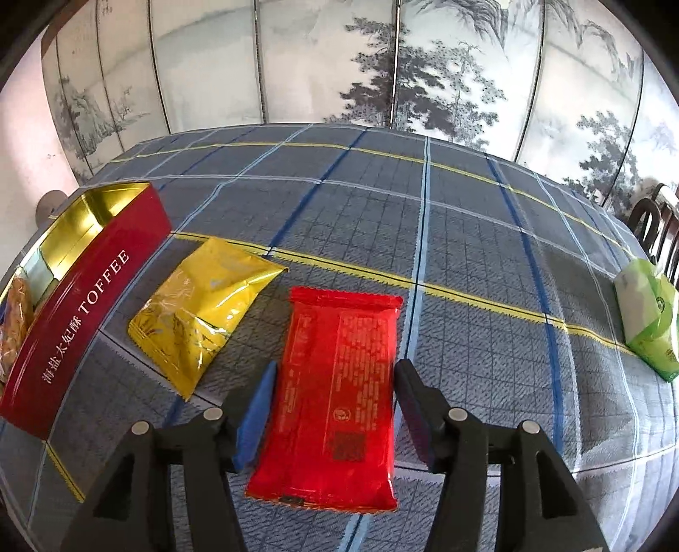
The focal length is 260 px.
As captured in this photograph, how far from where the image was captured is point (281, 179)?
251mm

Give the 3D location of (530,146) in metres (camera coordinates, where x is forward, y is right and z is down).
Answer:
(0.638, 0.717, -0.540)

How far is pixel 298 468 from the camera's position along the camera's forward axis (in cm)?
8.3

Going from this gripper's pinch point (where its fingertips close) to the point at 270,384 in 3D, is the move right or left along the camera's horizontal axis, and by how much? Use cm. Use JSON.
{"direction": "left", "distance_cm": 2.7}

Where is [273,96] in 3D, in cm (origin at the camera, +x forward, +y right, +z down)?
(74.9, -22.8, -73.8)

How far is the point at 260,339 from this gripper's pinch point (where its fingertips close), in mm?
43

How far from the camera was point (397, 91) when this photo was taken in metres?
0.63

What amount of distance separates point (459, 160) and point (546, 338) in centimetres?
28.9

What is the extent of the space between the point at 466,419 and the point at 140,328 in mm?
176

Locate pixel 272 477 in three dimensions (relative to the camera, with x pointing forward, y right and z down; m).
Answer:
(0.081, -0.024, 0.071)

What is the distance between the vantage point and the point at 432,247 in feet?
0.61

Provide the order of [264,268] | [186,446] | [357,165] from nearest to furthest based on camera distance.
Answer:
[186,446], [264,268], [357,165]

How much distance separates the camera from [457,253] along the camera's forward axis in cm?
18.1

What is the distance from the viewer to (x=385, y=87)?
62.9cm

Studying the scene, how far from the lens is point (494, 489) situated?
0.08m

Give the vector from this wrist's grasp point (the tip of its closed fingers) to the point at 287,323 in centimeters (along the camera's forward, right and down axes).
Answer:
(1.4, -2.8, -2.0)

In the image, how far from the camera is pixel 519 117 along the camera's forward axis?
570 mm

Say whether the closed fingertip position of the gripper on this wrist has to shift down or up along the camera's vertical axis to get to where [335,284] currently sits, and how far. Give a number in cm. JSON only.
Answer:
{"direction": "up", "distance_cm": 4.2}

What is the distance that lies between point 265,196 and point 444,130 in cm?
79.3

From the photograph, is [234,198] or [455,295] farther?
[234,198]

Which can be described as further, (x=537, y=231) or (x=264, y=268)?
(x=537, y=231)

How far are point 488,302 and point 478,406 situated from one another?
0.07 meters

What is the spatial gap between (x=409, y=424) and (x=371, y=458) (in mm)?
21

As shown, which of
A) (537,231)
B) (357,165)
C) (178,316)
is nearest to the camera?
(178,316)

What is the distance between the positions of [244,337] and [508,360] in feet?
0.50

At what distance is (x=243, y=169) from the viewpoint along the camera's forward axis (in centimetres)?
27.6
